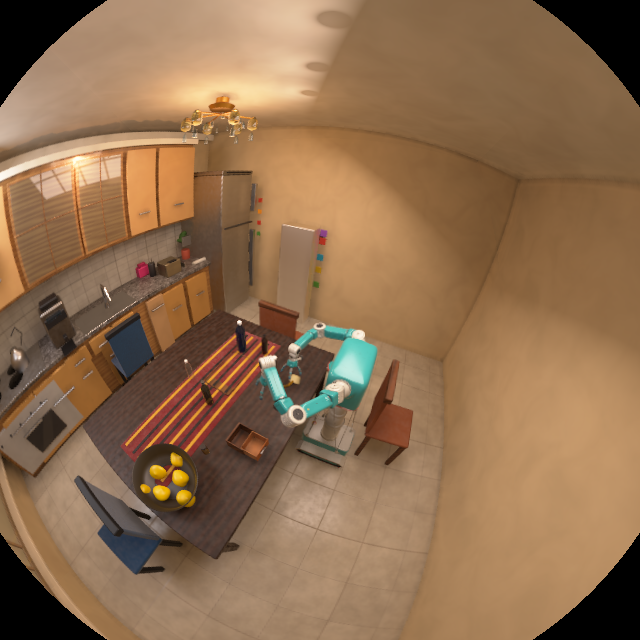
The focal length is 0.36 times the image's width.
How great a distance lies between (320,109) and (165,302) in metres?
2.88

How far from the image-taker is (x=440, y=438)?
227.0 cm

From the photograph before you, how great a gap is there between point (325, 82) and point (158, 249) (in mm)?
3056

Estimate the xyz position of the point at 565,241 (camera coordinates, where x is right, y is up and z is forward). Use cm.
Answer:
(187.1, 59.8, 96.8)

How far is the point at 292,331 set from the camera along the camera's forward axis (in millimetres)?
2272

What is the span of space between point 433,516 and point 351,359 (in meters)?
1.91

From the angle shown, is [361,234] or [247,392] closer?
[247,392]

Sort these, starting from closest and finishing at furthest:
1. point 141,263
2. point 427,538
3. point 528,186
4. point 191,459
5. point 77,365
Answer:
point 191,459 < point 427,538 < point 77,365 < point 528,186 < point 141,263

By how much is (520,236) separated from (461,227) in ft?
2.63

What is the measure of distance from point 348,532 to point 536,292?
2614 mm

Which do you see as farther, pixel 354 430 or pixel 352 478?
pixel 354 430

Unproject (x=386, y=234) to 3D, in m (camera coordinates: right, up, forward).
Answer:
(0.871, 1.120, 2.808)

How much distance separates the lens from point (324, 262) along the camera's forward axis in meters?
3.35

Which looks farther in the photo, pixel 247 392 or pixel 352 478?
pixel 352 478

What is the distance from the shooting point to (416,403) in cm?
270.1

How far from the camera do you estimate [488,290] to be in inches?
94.02

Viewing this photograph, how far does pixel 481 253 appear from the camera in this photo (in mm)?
2409

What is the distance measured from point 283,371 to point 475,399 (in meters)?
1.97

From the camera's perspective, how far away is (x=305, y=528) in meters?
1.40

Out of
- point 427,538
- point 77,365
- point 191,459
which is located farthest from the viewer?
point 77,365

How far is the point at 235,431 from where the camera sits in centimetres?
131.0

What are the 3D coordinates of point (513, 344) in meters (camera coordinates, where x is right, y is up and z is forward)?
(1.736, -0.220, 1.562)

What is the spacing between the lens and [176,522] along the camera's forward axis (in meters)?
0.76
